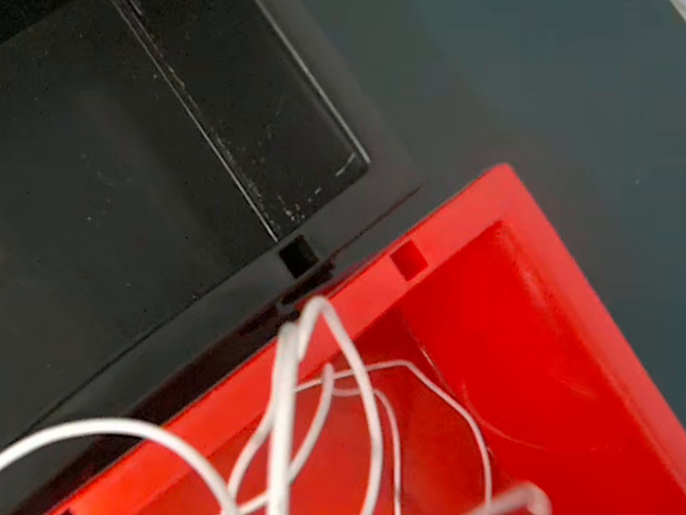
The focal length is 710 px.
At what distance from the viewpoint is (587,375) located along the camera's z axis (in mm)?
191

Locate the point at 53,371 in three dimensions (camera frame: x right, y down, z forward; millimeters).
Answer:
(-88, 33, 205)

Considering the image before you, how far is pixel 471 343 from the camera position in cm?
21.8

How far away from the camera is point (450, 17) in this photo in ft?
0.95

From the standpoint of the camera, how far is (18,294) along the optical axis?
0.674 feet

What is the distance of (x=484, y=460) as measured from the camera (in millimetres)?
241

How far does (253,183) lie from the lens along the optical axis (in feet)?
0.75

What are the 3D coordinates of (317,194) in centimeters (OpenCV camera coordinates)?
(-0.8, -1.6, 19.7)

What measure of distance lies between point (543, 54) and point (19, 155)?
204mm

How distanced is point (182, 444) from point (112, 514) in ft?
0.06

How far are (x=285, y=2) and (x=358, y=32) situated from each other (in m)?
0.10

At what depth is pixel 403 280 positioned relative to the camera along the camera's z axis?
0.17m

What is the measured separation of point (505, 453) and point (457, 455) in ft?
0.05

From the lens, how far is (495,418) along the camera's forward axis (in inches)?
9.10

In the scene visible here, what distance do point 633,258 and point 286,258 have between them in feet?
0.60

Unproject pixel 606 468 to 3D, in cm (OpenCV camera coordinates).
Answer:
(7.1, 5.5, 20.7)

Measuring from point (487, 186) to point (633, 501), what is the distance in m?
0.09

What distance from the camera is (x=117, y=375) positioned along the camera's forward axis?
0.14 m
